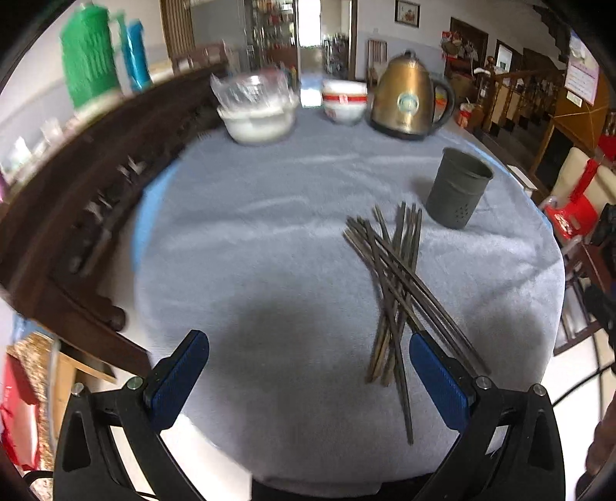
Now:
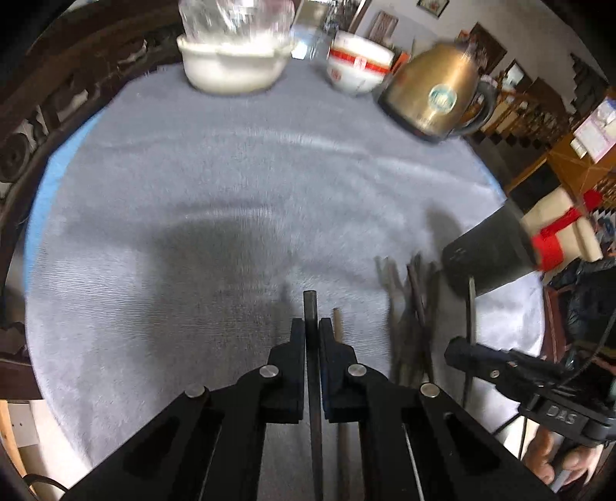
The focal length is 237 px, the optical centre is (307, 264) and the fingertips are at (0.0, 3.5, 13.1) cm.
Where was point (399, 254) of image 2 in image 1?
[388, 205]
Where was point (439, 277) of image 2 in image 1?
[421, 213]
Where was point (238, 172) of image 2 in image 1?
[278, 181]
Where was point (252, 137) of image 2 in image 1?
[283, 163]
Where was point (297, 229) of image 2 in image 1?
[317, 202]
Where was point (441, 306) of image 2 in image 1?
[426, 229]
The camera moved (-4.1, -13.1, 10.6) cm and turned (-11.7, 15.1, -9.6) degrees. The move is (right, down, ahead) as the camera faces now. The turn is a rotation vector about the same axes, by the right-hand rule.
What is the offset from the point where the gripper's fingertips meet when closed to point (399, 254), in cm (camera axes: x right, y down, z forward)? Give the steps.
In image 1: (388, 205)
Lens distortion: small
With the camera's turn undone = (388, 205) rotated by (11.7, -15.1, 9.6) degrees = (338, 165)
Shift in y = 165 - 254 = -89 px
Pixels from centre = 165 - 264 = -99 px
Depth = (focal length * move down - pixels from centre * move ahead) / shift = (237 * (-13.1) - (-99) * 10.6) / (-89) = (-3104.7 - (-1049.4)) / (-89) = -2055.3 / (-89) = 23.1 cm
Right of the camera: about 9.5 cm
Down from the camera: about -1.1 cm
Offset = (right, down, depth) - fingertips = (9.5, -1.1, 23.1) - (0.0, 3.5, 13.1) = (9.5, -4.6, 10.0) cm
Is that point where the fingertips would close? no
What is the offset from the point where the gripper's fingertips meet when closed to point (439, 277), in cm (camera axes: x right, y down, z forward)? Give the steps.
In image 1: (421, 213)
Lens distortion: noticeable, but triangulation still works here
With the camera's turn undone = (421, 213) rotated by (11.7, -15.1, 9.6) degrees = (366, 181)
Shift in y = 181 - 277 = -96 px
Pixels from centre = 181 - 264 = -83 px
Depth = (focal length * move down - pixels from centre * move ahead) / shift = (237 * (-13.1) - (-83) * 10.6) / (-96) = (-3104.7 - (-879.8)) / (-96) = -2224.9 / (-96) = 23.2 cm
Right of the camera: about 14.6 cm
Down from the camera: about 1.4 cm
Offset = (right, down, depth) - fingertips = (14.6, 1.4, 23.2) - (0.0, 3.5, 13.1) = (14.6, -2.1, 10.1) cm
Is that point where the fingertips would close? no
